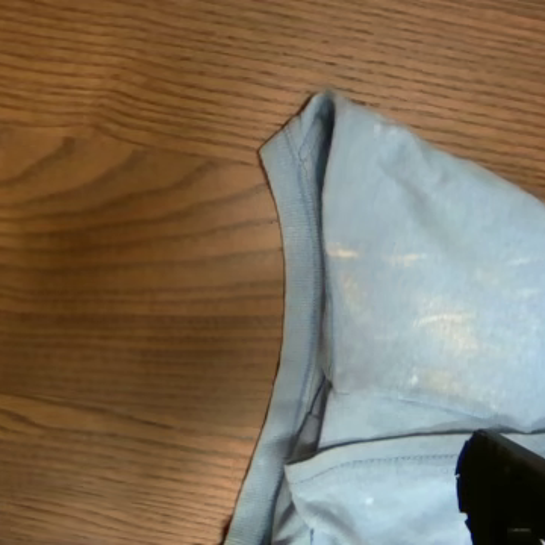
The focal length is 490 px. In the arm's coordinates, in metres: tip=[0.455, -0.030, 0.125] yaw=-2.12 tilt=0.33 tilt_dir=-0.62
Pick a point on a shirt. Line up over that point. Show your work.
Shirt: pixel (456, 333)
Going straight down, the gripper lands at: (222, 311)
Offset right in the picture ~ 0.104 m
Offset up in the picture ~ -0.008 m
Picture right, in the arm's axes = (cos(yaw), sin(yaw)) = (cos(-2.12), sin(-2.12)) = (-0.522, -0.853)
Picture up, in the arm's axes = (-sin(yaw), cos(yaw)) = (0.853, -0.522)
Move = offset right * picture right + offset up * picture up = 0.104 * (-0.522, -0.853) + (-0.008) * (0.853, -0.522) = (-0.061, -0.085) m
New position = tip + move = (0.455, -0.030) + (-0.061, -0.085) = (0.394, -0.115) m
Length of the move = sqrt((-0.061)**2 + (-0.085)**2) = 0.105 m
Lined up already (within 0.02 m)? 0.105 >= 0.02, so no
